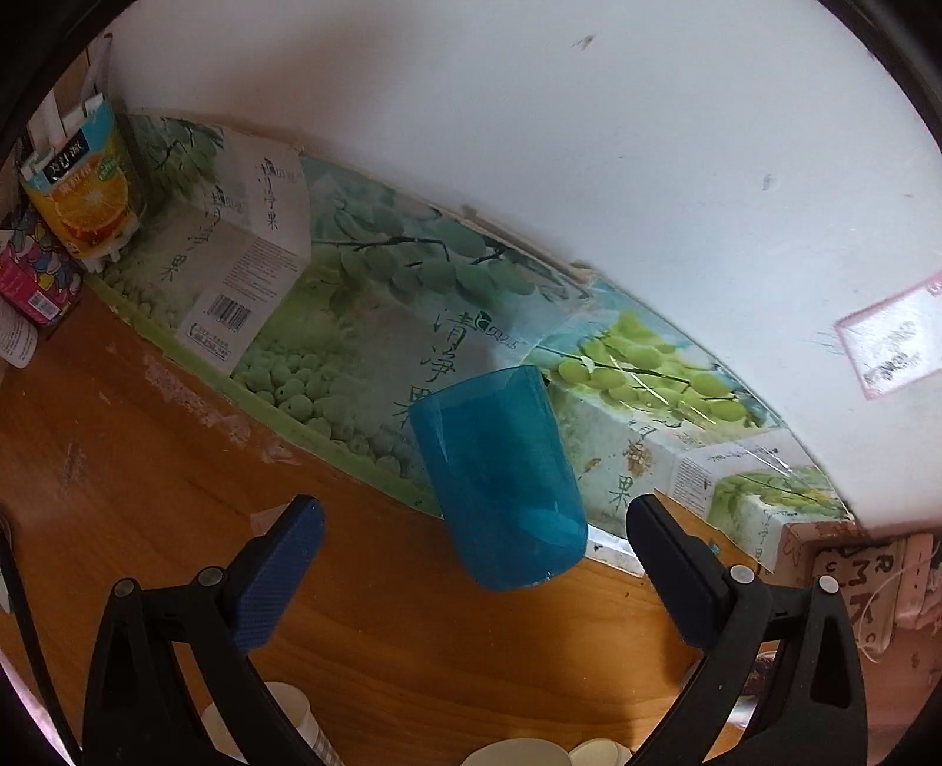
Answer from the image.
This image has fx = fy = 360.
The breadth of the translucent blue cup at (505, 488) is about 6.4cm.
The scene depth at the translucent blue cup at (505, 488) is 15.6cm.
